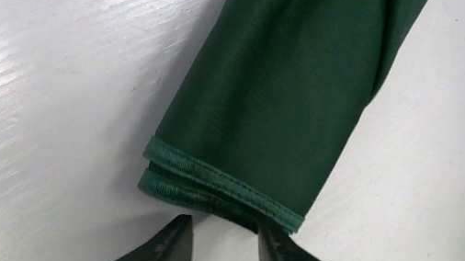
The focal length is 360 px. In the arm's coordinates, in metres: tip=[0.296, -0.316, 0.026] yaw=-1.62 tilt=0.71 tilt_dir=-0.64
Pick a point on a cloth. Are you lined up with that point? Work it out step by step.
Cloth: at (298, 51)
Going straight down, the gripper lands at: (224, 222)
Error right in the picture: about 0.029 m
Error up in the picture: about 0.066 m
Picture right, in the arm's axes = (cos(yaw), sin(yaw)) = (cos(-1.62), sin(-1.62)) = (-0.049, -0.999)
Picture up, in the arm's axes = (-sin(yaw), cos(yaw)) = (0.999, -0.049)
Move = error right * picture right + error up * picture up = 0.029 * (-0.049, -0.999) + 0.066 * (0.999, -0.049) = (0.065, -0.032) m
Goal = tip + move = (0.296, -0.316) + (0.065, -0.032) = (0.361, -0.348) m
Distance to move = sqrt(0.065^2 + (-0.032)^2) = 0.072 m
Lined up (within 0.02 m)? 0.072 >= 0.02, so no
